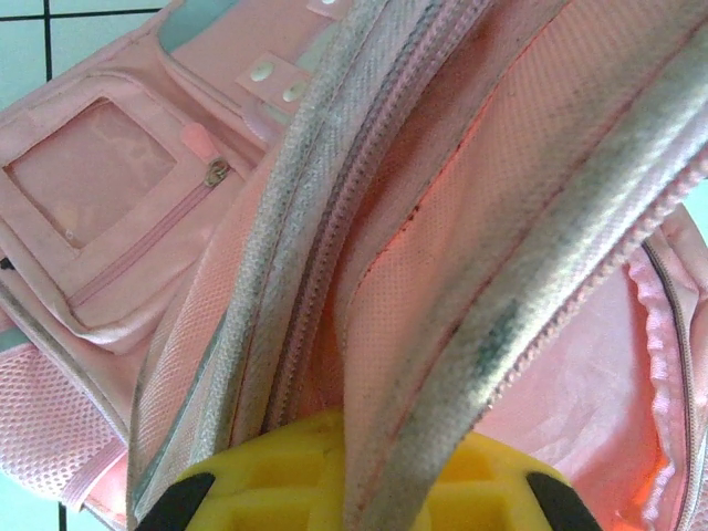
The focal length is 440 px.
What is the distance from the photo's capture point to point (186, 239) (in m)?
0.235

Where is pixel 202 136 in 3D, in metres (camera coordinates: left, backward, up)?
(0.086, -0.253, 0.076)

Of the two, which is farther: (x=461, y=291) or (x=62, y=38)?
(x=62, y=38)

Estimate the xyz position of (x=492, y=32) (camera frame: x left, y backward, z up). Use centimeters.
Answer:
(-2.6, -8.0, 4.3)

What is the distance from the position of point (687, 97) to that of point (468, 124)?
3.3 centimetres

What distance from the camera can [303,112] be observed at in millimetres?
79

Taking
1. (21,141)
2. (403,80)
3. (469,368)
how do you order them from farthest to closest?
1. (21,141)
2. (403,80)
3. (469,368)

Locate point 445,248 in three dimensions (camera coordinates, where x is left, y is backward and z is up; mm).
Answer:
(-15, -70, 3)

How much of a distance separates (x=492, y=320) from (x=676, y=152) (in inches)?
1.18

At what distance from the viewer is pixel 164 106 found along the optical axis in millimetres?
255

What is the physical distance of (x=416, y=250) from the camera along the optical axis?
0.076m

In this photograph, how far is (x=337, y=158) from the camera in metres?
0.081

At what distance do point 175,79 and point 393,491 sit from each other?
0.896ft

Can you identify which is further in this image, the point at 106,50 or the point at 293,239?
the point at 106,50

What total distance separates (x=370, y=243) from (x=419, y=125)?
2.5cm

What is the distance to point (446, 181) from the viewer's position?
0.256 feet

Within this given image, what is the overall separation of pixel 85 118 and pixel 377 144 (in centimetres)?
24.3

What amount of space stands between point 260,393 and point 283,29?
264 mm

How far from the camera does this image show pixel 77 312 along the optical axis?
218mm

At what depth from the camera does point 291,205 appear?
0.264 feet

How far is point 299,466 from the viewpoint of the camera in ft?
0.249

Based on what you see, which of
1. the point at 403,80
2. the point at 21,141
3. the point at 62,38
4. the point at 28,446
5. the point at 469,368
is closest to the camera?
the point at 469,368

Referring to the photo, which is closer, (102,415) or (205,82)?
(102,415)
